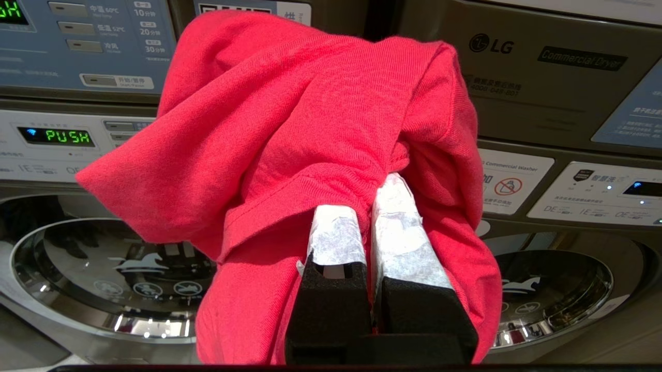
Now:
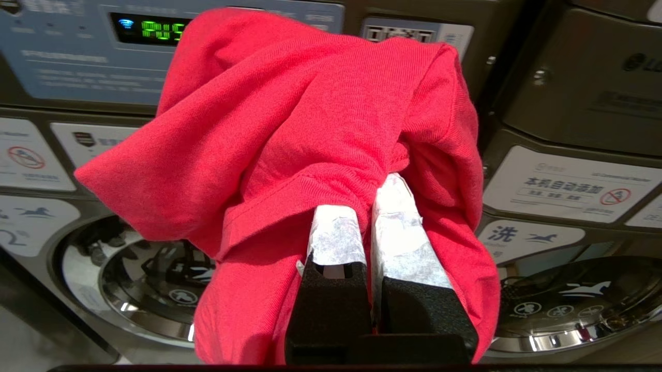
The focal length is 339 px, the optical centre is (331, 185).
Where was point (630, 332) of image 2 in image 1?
[575, 332]
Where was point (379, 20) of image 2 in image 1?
out of view
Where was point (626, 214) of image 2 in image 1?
[524, 205]
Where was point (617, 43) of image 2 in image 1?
[457, 21]
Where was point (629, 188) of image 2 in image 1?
[519, 177]
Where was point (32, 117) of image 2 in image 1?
out of view
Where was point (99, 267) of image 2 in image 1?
[8, 255]
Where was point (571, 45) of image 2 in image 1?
[419, 25]
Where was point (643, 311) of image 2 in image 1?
[582, 308]
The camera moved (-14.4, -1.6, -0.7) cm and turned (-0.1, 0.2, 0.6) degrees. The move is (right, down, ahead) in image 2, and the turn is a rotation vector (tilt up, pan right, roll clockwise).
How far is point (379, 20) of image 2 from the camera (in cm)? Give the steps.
In image 1: out of view, so can't triangulate
Estimated depth ≈ 28.3 cm
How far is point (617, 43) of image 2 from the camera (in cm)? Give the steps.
In image 1: (457, 21)
Lens distortion: small
With the camera's turn undone = (457, 21) rotated by (0.1, -0.2, -0.6) degrees = (454, 19)
Disparity in x = 454 - 617 = -163 px
Pixels from centre = 454 - 331 = 123 px
Depth = (focal length · move right - pixels from centre · move ahead) / disparity = (339 · (-14.4) - 123 · (-0.7)) / (-163) = (-4881.6 - (-86.1)) / (-163) = -4795.5 / (-163) = 29.4 cm
